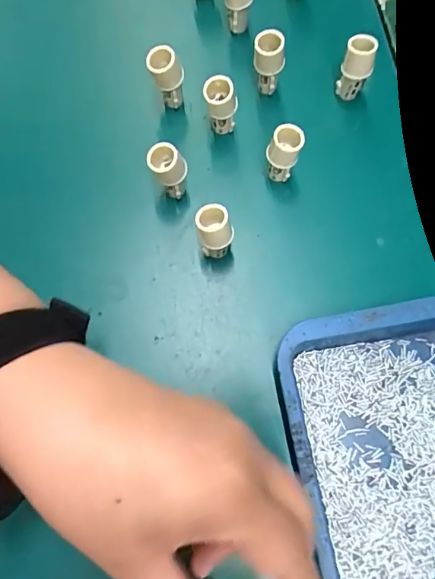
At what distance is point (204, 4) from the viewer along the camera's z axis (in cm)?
34.6

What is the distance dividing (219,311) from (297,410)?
0.078 metres

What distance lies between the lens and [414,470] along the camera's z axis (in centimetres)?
25.1

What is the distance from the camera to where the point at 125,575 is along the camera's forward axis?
17.3cm

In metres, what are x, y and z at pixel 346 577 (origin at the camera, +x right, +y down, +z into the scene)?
(0.066, 0.148, 0.231)

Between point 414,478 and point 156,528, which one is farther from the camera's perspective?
point 414,478

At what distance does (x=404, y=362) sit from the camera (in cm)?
26.9

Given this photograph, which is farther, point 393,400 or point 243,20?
point 243,20

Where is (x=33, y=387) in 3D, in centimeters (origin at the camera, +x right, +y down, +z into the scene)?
(-7.1, 3.8, 17.4)

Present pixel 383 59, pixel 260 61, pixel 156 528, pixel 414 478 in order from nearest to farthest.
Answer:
pixel 156 528, pixel 414 478, pixel 260 61, pixel 383 59

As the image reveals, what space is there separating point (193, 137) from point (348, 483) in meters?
0.244

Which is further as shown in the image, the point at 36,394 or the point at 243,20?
the point at 243,20

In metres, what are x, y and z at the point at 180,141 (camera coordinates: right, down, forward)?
(-0.027, -0.107, 0.326)

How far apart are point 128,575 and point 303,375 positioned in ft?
0.446

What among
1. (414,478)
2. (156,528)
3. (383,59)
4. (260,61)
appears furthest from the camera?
(383,59)

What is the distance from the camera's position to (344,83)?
30.6 centimetres

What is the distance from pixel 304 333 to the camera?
25.2 centimetres

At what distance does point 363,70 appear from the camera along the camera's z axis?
292mm

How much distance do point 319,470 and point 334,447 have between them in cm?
1.7

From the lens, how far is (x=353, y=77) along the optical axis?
297 mm

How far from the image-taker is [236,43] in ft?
1.102

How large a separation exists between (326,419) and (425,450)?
5.7 cm

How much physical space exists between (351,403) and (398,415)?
0.087ft
